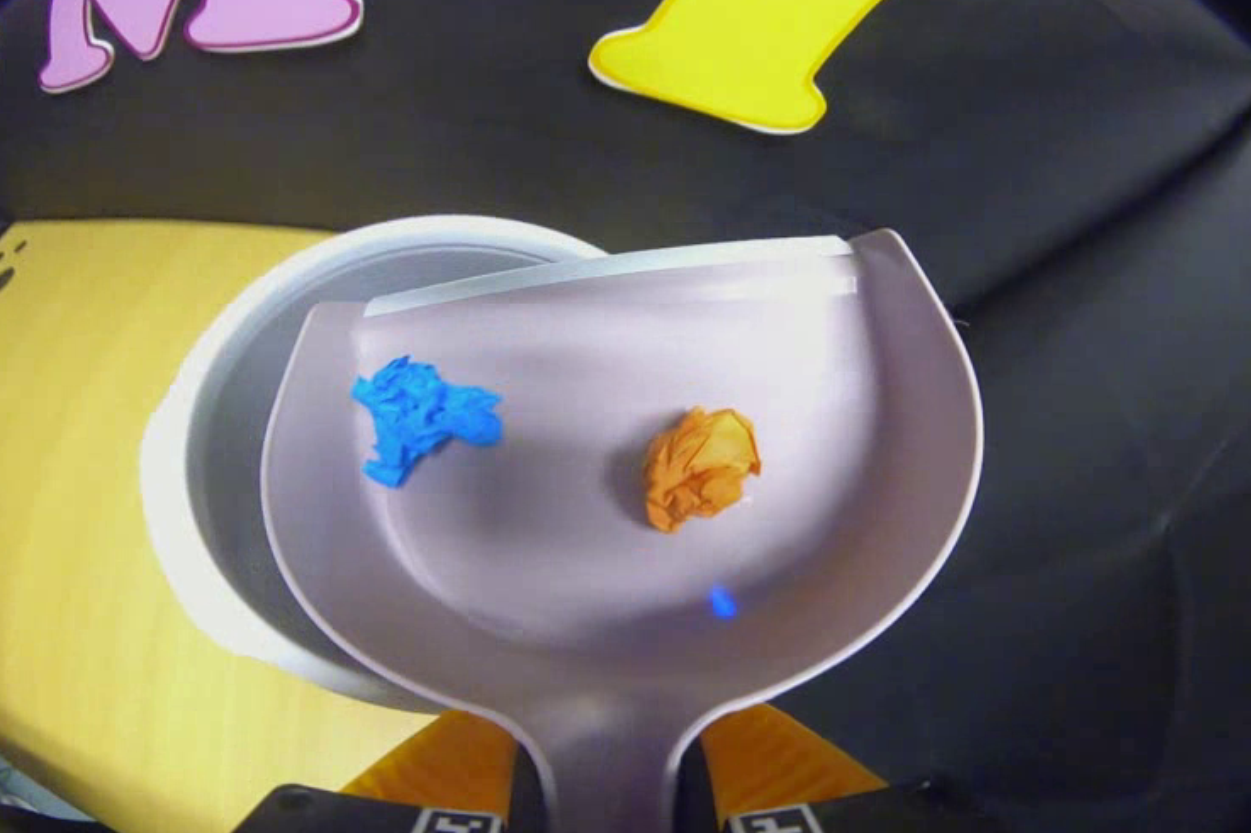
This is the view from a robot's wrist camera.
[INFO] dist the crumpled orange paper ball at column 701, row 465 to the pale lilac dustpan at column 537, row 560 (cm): 5.8
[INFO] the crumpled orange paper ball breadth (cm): 3.5
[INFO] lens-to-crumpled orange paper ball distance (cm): 15.2
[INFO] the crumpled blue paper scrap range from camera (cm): 17.0
